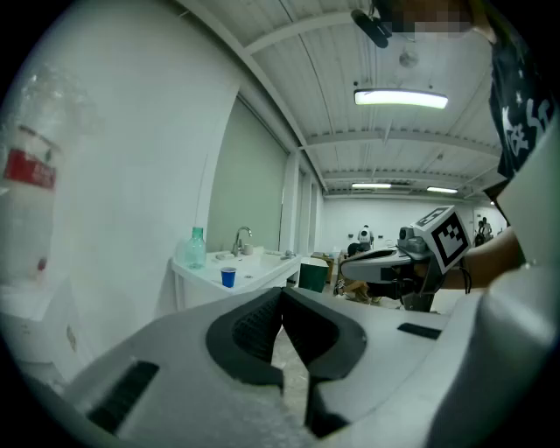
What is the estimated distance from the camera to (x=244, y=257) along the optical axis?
3.605 ft

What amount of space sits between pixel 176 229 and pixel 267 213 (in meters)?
1.337

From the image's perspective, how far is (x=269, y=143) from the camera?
1.884m

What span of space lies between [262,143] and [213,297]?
1.927 m

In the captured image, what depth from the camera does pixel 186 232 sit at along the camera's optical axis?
0.747 metres

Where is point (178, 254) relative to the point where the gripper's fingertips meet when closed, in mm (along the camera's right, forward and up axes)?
(-644, 586, -145)

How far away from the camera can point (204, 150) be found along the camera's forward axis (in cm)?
80.9

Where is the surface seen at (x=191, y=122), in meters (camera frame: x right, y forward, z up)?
(-0.615, 0.674, 0.693)

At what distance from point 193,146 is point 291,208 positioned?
6.036 feet

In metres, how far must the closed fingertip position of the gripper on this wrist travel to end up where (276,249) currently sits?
2.128

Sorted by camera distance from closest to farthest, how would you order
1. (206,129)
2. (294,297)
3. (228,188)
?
(294,297) → (206,129) → (228,188)

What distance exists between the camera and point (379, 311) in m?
0.054

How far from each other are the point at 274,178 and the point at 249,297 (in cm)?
214.6

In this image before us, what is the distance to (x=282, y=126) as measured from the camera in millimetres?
1844

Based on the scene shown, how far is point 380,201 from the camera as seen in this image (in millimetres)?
3957

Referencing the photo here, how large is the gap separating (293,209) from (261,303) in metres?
2.348

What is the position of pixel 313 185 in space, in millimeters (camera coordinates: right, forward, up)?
(1038, 3993, 1180)

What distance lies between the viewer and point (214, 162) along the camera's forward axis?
0.903 metres

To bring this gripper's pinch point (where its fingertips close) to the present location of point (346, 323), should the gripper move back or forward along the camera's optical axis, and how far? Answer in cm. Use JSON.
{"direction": "back", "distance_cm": 5.9}

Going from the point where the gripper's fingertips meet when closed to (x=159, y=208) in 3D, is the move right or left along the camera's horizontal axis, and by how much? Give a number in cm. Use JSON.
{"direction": "left", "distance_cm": 69.0}

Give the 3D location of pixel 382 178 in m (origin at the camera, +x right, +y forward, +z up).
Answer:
(2.961, 3.164, 1.292)

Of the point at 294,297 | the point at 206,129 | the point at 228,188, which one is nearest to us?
the point at 294,297

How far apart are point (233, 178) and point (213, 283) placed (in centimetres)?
109.9

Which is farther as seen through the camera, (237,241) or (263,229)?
(263,229)

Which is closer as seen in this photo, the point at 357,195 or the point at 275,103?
the point at 275,103

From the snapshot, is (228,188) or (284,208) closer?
(228,188)

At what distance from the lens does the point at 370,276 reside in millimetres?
137
